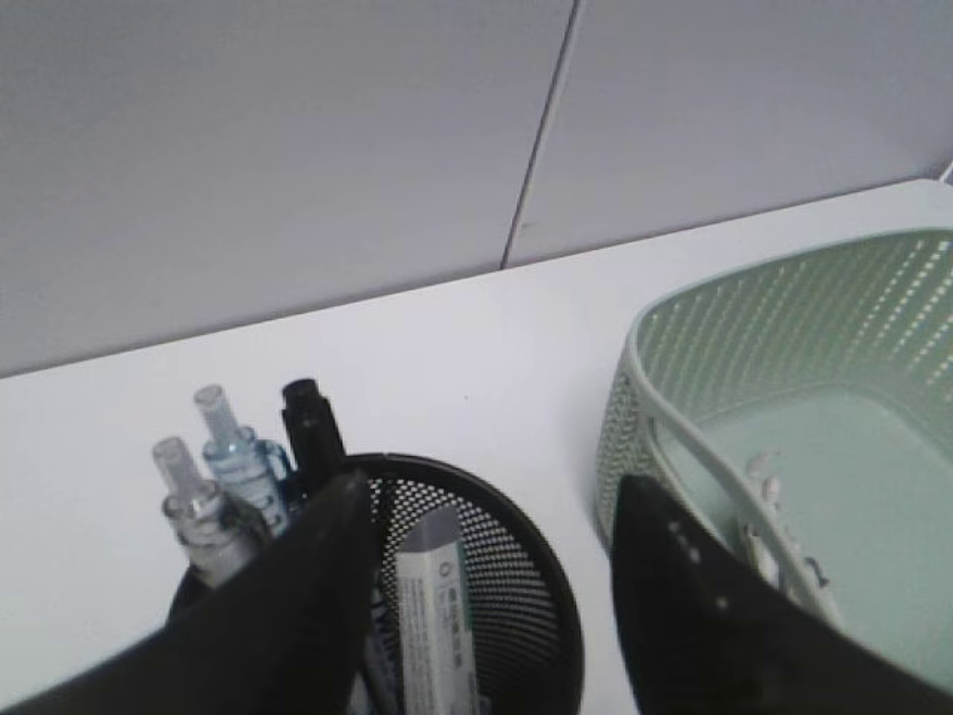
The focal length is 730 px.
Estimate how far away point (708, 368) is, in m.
0.301
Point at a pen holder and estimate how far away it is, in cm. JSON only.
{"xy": [507, 596], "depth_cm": 17.1}
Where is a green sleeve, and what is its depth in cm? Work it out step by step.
Location: (440, 611)
Endpoints: (400, 615), (468, 608)
Apparent size = sqrt((468 - 400)^2 + (615 - 608)^2) = 68 px
Physical size ≈ 1.6 cm
Depth = focal length * physical size / apparent size = 730 * 1.6 / 68 = 17.2 cm
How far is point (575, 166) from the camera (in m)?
0.380
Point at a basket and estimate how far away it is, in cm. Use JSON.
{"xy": [743, 359], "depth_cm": 31.2}
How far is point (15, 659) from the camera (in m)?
0.221
